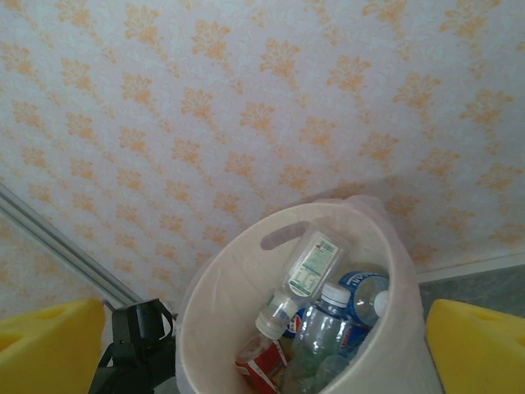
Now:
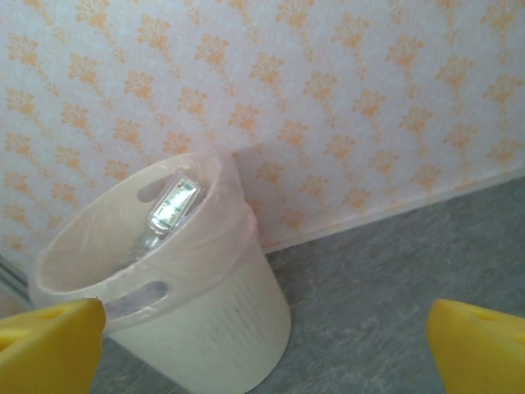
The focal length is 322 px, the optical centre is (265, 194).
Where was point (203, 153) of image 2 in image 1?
[349, 210]
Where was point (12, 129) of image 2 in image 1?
[124, 165]
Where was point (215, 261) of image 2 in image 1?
[399, 375]
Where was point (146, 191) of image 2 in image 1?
[270, 238]
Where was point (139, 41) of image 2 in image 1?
[261, 69]
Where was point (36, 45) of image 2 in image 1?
[149, 82]
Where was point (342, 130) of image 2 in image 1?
[506, 159]
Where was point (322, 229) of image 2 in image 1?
[459, 266]
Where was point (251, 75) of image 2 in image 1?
[394, 100]
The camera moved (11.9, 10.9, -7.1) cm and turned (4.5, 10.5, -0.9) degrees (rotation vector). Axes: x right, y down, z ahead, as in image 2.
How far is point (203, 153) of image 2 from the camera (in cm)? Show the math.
In image 1: (349, 210)
Lens distortion: small
Corrected for the turn = (349, 210) rotated by (-4.5, -10.5, 0.9) degrees = (288, 236)
Parallax in x = 288 − 203 = 85 px
Pixels from centre = 288 − 265 = 23 px
Depth = (focal length × move right − pixels from centre × move ahead) ÷ parallax = (322 × 11.9 − 23 × (-7.1)) ÷ 85 = (3831.8 − (-163.3)) ÷ 85 = 3995.1 ÷ 85 = 47.0 cm
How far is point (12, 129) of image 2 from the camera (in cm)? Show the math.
In image 1: (124, 165)
Lens distortion: small
Corrected for the turn = (124, 165) rotated by (-4.5, -10.5, 0.9) degrees = (48, 186)
Parallax in y = 186 − 129 = 57 px
Pixels from centre = 186 − 194 = -8 px
Depth = (focal length × move down − pixels from centre × move ahead) ÷ parallax = (322 × 10.9 − (-8) × (-7.1)) ÷ 57 = (3509.8 − 56.8) ÷ 57 = 3453 ÷ 57 = 60.6 cm
